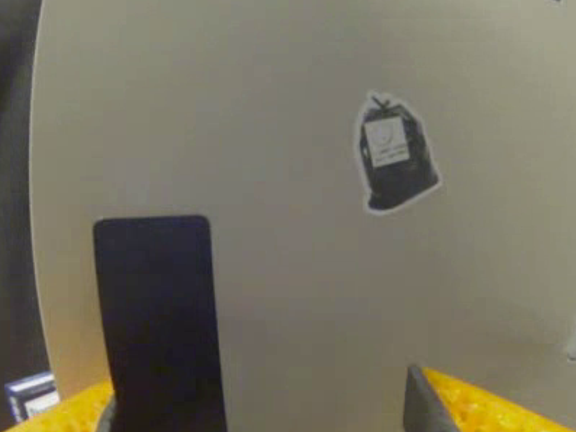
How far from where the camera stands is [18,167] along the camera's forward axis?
2.893 ft

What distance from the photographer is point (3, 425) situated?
0.762 meters

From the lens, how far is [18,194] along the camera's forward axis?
34.58 inches

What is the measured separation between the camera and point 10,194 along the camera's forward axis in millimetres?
863

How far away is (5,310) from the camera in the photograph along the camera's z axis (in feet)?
2.670

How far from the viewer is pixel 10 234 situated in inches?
33.60
